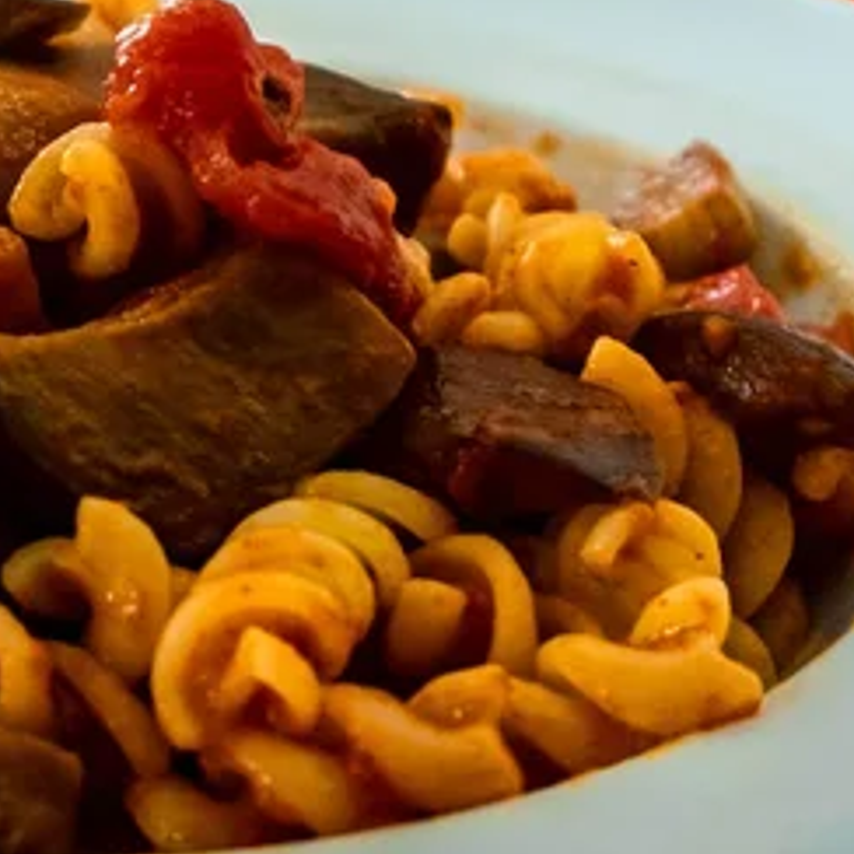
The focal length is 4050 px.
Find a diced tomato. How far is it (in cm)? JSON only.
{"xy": [257, 145], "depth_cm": 39.9}
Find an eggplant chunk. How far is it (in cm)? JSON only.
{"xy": [155, 393], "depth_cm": 38.3}
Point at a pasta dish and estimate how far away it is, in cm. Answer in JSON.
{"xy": [12, 442], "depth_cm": 37.4}
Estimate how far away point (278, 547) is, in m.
0.371
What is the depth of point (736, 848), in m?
0.333
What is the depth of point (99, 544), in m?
0.371
